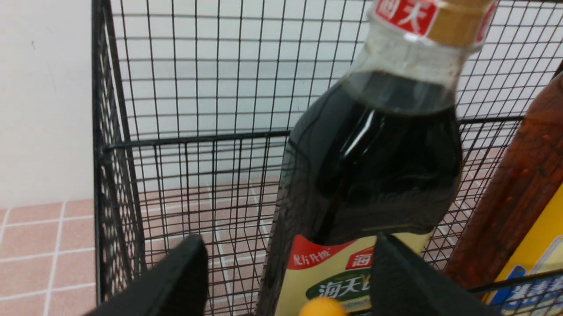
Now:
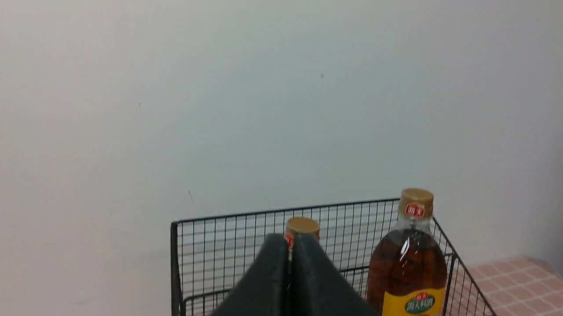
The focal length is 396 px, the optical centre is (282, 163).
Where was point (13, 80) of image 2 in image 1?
out of view
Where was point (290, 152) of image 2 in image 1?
out of view
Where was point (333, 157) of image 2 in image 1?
out of view
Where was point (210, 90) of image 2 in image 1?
out of view
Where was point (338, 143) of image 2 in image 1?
out of view
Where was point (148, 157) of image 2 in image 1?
out of view
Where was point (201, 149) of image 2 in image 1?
out of view
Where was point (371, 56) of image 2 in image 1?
out of view
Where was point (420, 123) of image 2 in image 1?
out of view
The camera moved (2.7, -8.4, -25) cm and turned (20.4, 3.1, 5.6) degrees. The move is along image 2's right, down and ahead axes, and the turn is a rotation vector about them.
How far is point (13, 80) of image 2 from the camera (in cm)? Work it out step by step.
Match in image 1: out of view, so can't triangulate
Depth ~ 44.9 cm
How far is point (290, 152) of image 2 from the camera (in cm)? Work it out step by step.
Match in image 1: out of view, so can't triangulate
Depth ~ 62.0 cm
